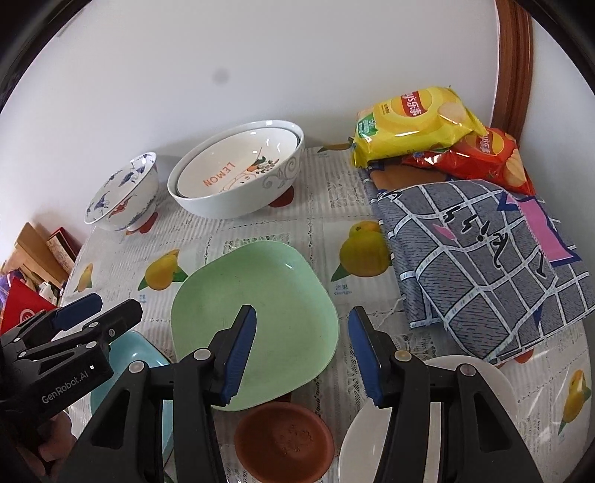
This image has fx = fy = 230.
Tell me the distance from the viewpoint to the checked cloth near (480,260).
~16.2 centimeters
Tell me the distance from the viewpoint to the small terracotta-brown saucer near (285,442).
~13.3 centimeters
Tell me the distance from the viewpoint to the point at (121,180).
~34.6 centimeters
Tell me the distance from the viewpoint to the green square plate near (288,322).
~20.0 centimeters
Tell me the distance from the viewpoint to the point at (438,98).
~20.2 centimeters
